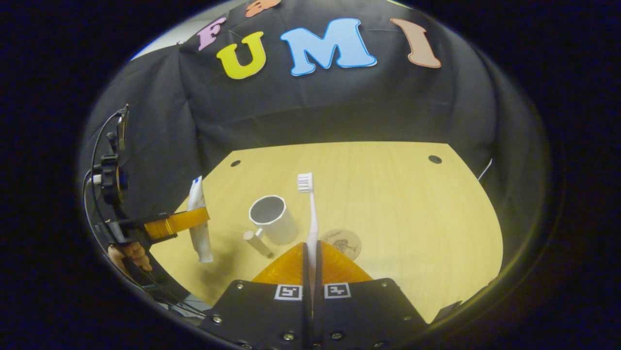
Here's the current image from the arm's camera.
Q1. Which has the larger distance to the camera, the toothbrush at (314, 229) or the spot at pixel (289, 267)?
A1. toothbrush at (314, 229)

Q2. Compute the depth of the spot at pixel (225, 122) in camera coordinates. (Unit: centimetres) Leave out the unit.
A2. 81.1

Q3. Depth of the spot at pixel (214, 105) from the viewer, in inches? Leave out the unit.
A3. 28.8

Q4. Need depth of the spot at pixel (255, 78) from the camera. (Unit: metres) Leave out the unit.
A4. 0.580

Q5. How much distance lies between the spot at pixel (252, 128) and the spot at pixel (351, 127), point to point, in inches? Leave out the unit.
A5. 21.4

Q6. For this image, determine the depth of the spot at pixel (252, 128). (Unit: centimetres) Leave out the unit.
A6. 80.4

